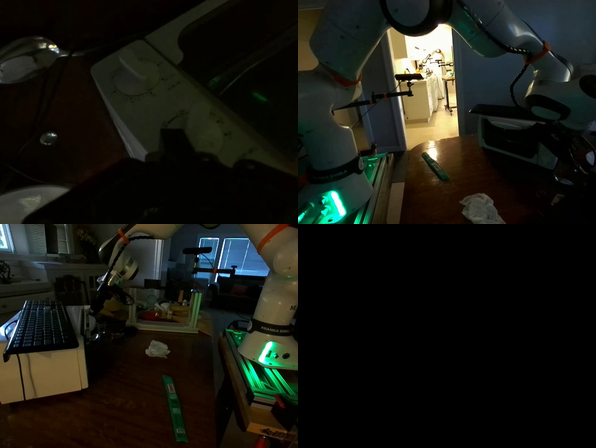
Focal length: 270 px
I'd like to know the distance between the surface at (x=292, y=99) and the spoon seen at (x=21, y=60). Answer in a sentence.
The distance of the surface at (x=292, y=99) from the spoon seen at (x=21, y=60) is about 203 mm.
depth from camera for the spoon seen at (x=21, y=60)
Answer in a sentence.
The spoon seen at (x=21, y=60) is at a depth of 204 mm.
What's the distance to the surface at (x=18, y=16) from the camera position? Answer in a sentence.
The picture puts the surface at (x=18, y=16) at a depth of 203 mm.
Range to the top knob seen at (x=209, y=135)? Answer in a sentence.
The top knob seen at (x=209, y=135) sits 186 mm from the camera.
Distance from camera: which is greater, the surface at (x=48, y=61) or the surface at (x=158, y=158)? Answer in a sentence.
Comparing how far the surface at (x=48, y=61) and the surface at (x=158, y=158) are from the camera, the farther is the surface at (x=48, y=61).
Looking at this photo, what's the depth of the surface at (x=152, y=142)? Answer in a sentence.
By my estimate, the surface at (x=152, y=142) is 192 mm from the camera.
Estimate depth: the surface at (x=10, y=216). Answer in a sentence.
From the lens, the surface at (x=10, y=216) is about 344 mm away.
